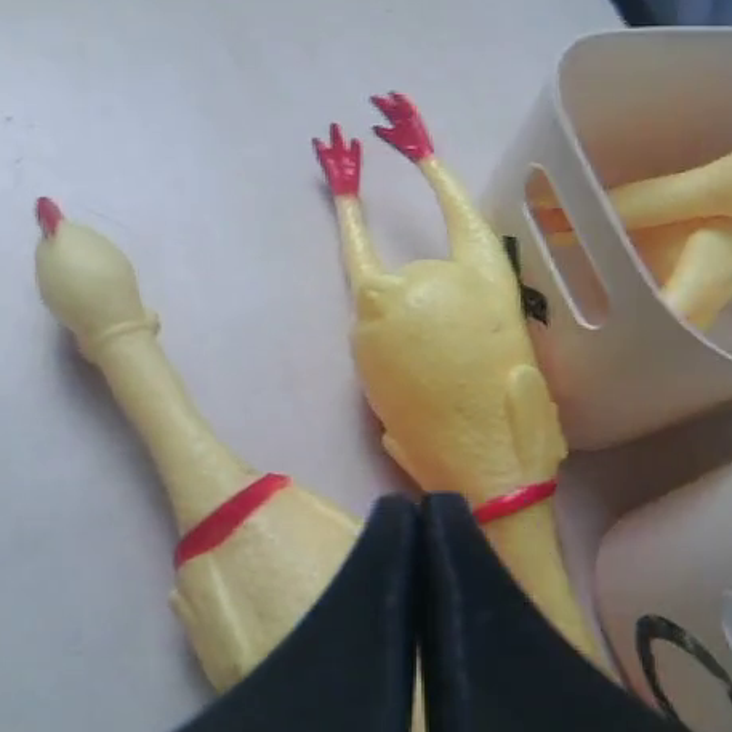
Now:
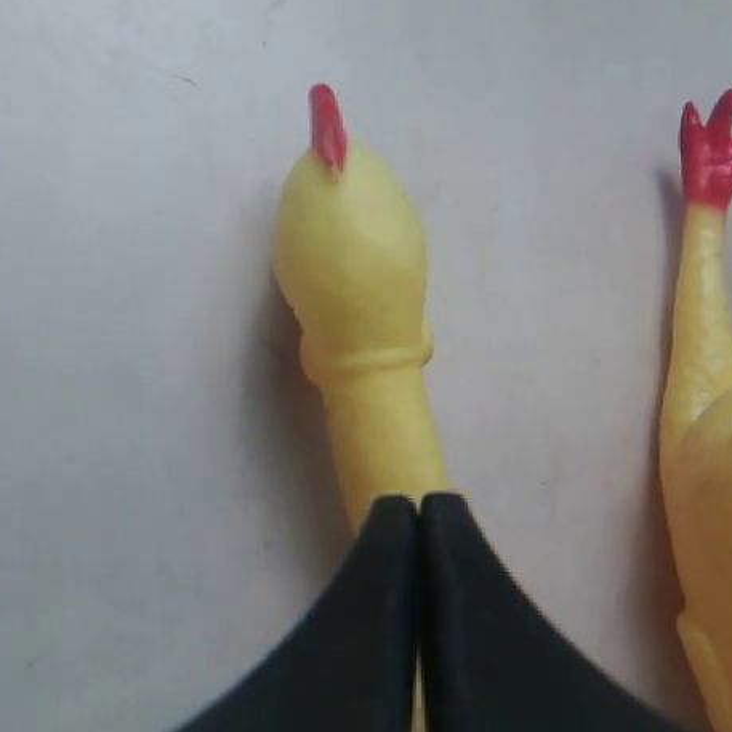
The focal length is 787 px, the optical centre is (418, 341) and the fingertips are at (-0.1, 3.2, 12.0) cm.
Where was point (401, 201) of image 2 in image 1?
[99, 242]
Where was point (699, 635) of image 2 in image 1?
[391, 440]
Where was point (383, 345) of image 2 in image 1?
[115, 322]
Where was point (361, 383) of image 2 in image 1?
[109, 346]
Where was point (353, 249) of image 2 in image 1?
[74, 275]
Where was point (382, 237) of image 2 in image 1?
[90, 263]
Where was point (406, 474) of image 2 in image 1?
[149, 388]
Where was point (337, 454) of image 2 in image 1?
[112, 392]
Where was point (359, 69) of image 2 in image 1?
[84, 182]
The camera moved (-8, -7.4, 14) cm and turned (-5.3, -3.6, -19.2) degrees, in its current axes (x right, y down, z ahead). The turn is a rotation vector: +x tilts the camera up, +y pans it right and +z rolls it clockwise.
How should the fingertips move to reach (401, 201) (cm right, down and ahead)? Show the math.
Match in image 1: (99, 242)
Lens distortion: small
Without the rotation = (99, 242) rotated by (5.3, 3.6, 19.2) degrees = (210, 79)
Parallax in x = 210 - 401 = -191 px
Pixels from centre = 210 - 418 = -208 px
Depth = (focal length × move right - pixels from centre × move ahead) / parallax = (787 × (-8) - (-208) × 14) / (-191) = (-6296 - (-2912)) / (-191) = -3384 / (-191) = 17.7 cm
Right of the camera = (x - centre x) × depth / focal length = (401 - 418) × 17.7 / 787 = -0.4 cm
Down from the camera = (y - centre y) × depth / focal length = (201 - 341) × 17.7 / 787 = -3.1 cm
From the fingertips = (right, down, depth) - fingertips = (-0.4, -3.1, 17.7) - (-0.1, 3.2, 12.0) = (-0.3, -6.3, 5.7) cm
Between the fingers? no
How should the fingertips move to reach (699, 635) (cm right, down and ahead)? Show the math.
Match in image 1: (391, 440)
Lens distortion: small
Without the rotation = (391, 440) rotated by (5.3, 3.6, 19.2) degrees = (421, 362)
Parallax in x = 421 - 699 = -278 px
Pixels from centre = 421 - 418 = 3 px
Depth = (focal length × move right - pixels from centre × move ahead) / parallax = (787 × (-8) - 3 × 14) / (-278) = (-6296 - 42) / (-278) = -6338 / (-278) = 22.8 cm
Right of the camera ≈ 8.0 cm
Down from the camera ≈ 8.4 cm
From the fingertips = (right, down, depth) - fingertips = (8.0, 8.4, 22.8) - (-0.1, 3.2, 12.0) = (8.1, 5.2, 10.8) cm
Between the fingers? no
